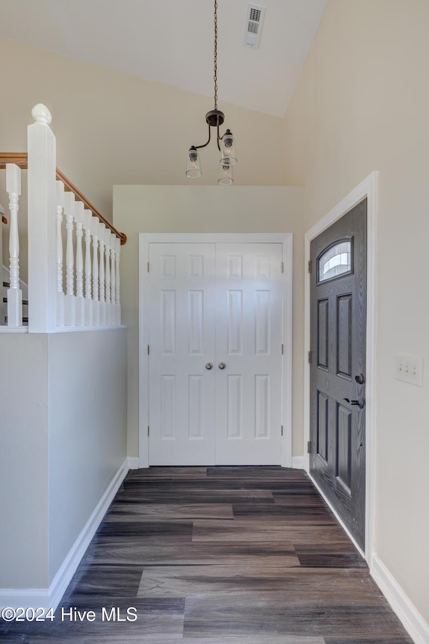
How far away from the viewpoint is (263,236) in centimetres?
275

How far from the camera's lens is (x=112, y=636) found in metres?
1.32

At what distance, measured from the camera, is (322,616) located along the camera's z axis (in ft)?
4.61

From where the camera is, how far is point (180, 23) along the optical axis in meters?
2.57

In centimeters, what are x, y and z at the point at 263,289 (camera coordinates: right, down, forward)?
(42, -29, 278)

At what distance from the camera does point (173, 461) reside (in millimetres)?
2793

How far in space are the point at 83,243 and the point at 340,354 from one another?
235 centimetres

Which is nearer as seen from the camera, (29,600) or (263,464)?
(29,600)

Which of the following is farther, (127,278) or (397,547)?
(127,278)

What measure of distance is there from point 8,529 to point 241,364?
1.88 meters

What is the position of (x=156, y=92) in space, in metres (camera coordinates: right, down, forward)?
(-0.60, -2.37, 3.31)

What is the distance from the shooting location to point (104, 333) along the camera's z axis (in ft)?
7.13

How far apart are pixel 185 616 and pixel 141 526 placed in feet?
2.24

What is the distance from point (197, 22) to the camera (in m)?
2.53

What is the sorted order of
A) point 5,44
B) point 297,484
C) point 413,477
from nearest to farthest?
1. point 413,477
2. point 297,484
3. point 5,44

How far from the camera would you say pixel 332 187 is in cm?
211

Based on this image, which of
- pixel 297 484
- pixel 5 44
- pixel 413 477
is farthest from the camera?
pixel 5 44

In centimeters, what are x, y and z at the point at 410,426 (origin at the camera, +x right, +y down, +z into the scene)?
(83, 44, 136)

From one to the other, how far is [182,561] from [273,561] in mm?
485

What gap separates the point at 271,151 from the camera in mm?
3369

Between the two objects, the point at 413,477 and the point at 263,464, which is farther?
the point at 263,464

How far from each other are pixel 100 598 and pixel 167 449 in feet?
4.34

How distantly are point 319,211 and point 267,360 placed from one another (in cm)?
127
